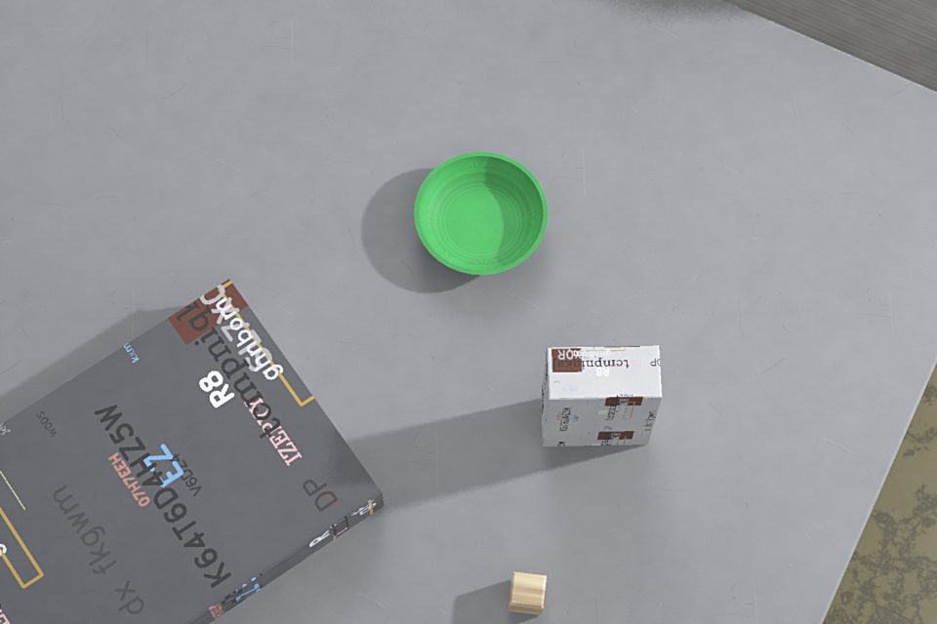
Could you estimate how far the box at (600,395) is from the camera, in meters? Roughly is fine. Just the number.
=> 1.2
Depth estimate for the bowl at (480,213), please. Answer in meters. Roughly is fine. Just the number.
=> 1.4
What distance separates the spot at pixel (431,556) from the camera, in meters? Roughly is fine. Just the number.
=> 1.3
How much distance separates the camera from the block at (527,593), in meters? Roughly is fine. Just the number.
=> 1.3
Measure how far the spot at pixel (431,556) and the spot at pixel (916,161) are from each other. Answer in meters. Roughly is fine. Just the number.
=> 0.4
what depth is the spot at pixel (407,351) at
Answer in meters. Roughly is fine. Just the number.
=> 1.3
